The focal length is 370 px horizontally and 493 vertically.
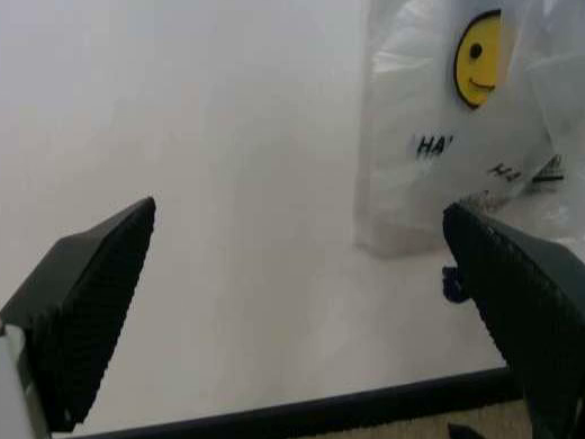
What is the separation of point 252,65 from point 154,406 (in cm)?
41.0

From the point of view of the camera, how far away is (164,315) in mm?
508

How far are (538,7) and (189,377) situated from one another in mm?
578

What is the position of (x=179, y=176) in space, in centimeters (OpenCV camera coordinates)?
(-14.3, -4.1, 45.3)

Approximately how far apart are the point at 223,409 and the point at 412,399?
11.82 inches

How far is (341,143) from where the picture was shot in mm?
465

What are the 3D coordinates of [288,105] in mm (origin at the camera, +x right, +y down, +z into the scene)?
(-5, -105, 444)

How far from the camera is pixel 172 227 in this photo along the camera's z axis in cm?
47.2

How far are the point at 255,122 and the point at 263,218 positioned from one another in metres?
0.097

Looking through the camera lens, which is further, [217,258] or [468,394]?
[468,394]

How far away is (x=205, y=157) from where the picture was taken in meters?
0.450

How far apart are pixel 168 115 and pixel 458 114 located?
1.156 feet

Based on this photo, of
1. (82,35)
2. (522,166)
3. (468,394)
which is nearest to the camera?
(82,35)

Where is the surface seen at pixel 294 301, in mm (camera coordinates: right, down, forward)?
(2, 87, 524)

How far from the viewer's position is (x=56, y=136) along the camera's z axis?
423 millimetres

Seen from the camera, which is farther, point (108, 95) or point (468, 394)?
point (468, 394)

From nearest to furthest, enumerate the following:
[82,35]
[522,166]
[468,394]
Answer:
[82,35] → [522,166] → [468,394]

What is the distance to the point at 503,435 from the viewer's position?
22.86 inches

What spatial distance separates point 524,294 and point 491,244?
1.4 cm

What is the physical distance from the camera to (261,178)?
46.6 centimetres

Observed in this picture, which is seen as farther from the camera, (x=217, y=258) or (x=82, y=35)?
(x=217, y=258)

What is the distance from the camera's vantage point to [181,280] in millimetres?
495

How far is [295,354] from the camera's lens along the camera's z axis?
21.68 inches
